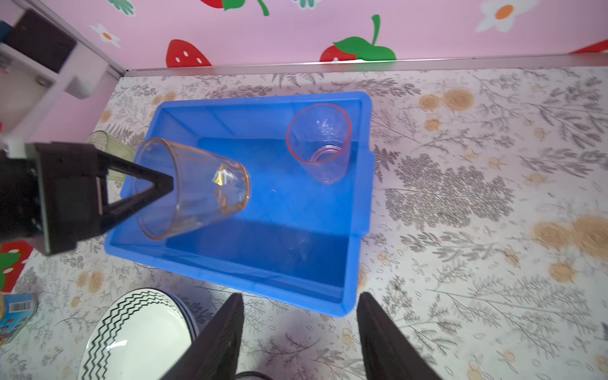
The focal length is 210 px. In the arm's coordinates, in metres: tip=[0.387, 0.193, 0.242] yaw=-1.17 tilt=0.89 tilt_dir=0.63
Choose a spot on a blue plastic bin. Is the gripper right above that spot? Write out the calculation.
Blue plastic bin: pixel (281, 252)
Where the gripper would land: (341, 287)
Error right in the image ≈ -0.088 m
Error up in the image ≈ 0.045 m
Image right, in the arm's axes = (cos(yaw), sin(yaw)) = (cos(-1.17), sin(-1.17)) = (0.390, -0.921)
Image up, in the arm's axes = (-sin(yaw), cos(yaw)) = (0.921, 0.390)
Move = error right · image right + error up · image up = -0.088 · (0.390, -0.921) + 0.045 · (0.921, 0.390) = (0.007, 0.099) m
New position = tip + move = (0.387, 0.193) + (0.007, 0.099) = (0.394, 0.292) m
Distance to move = √(0.007² + 0.099²) = 0.099 m
Lined up (within 0.02 m)? 0.099 ≥ 0.02, so no
